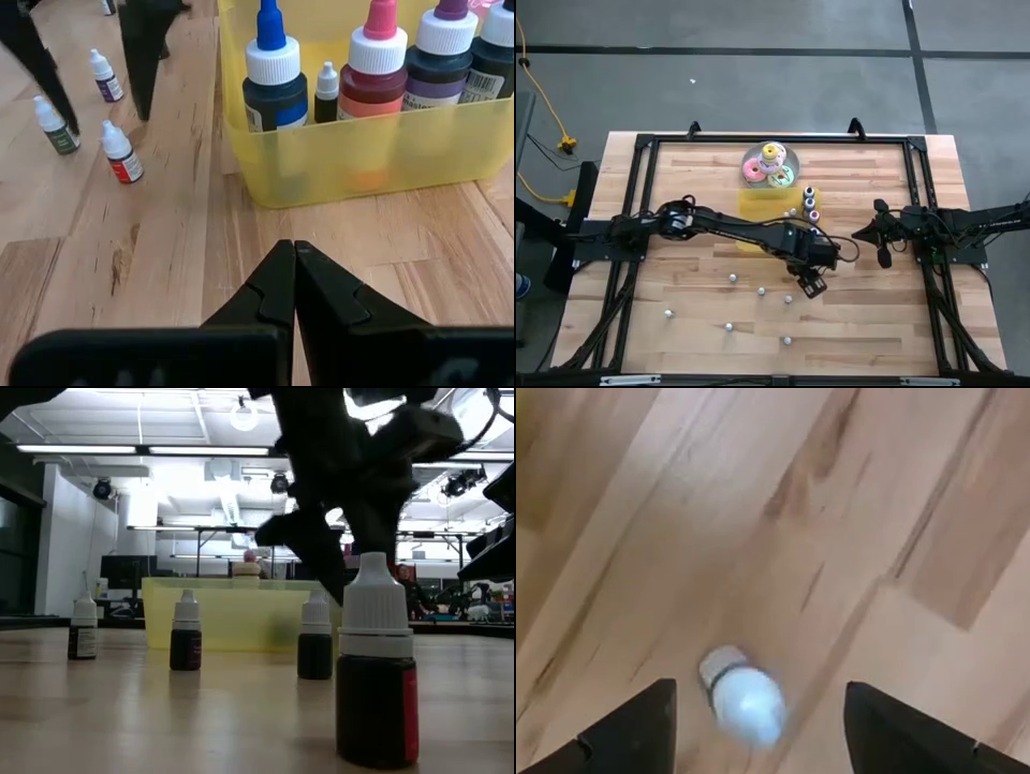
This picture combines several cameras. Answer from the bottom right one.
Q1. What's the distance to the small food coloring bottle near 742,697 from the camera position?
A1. Roughly 11.7 cm.

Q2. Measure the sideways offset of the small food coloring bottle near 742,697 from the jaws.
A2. 0.6 cm left.

